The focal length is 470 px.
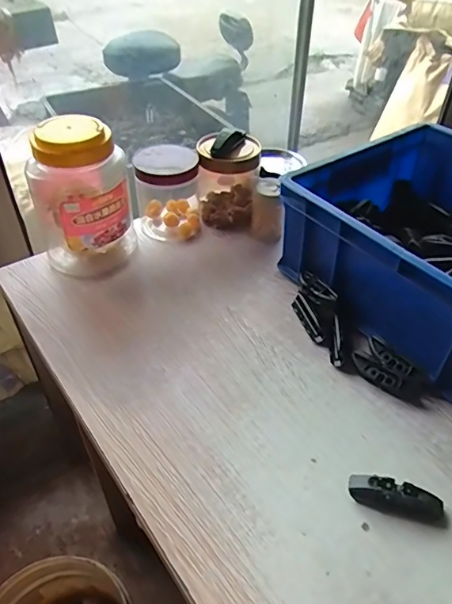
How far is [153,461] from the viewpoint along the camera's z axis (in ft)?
1.333

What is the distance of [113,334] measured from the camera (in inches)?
20.93

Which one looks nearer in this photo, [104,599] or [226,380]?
[226,380]

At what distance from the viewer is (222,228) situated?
0.666 m

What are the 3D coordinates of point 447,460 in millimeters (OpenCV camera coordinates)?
(195, 139, 413)

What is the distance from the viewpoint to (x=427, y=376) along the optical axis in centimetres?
45.8

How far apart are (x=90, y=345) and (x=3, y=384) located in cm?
80.6

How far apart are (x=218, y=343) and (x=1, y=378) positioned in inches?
34.40

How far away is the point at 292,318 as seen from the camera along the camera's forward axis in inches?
21.31

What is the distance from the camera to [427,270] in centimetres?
40.9

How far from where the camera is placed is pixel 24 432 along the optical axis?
1209mm

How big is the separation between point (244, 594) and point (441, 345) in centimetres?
26.9

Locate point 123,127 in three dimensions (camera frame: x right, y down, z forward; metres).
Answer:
(-0.311, -0.527, 1.429)

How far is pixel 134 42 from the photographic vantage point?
176.3cm

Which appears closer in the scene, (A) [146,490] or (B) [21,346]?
(A) [146,490]

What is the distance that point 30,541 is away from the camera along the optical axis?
1059 millimetres

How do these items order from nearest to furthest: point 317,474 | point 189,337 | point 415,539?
point 415,539
point 317,474
point 189,337

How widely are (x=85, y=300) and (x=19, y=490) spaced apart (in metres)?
0.816

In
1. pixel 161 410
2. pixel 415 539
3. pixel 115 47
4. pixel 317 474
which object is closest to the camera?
pixel 415 539

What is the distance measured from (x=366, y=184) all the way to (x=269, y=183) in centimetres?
12.4

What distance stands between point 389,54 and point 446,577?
88.08 inches

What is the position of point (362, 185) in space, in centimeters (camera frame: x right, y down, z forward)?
(17.4, -14.8, 60.2)

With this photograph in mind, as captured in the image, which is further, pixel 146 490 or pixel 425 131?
pixel 425 131
